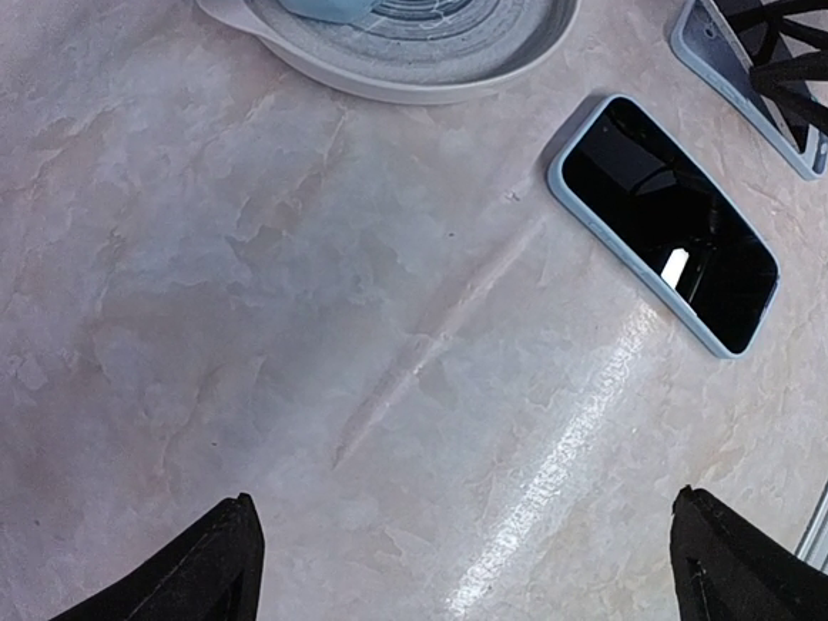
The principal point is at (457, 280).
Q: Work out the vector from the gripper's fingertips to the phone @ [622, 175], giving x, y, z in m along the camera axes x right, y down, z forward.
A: (0.081, -0.103, 0.145)
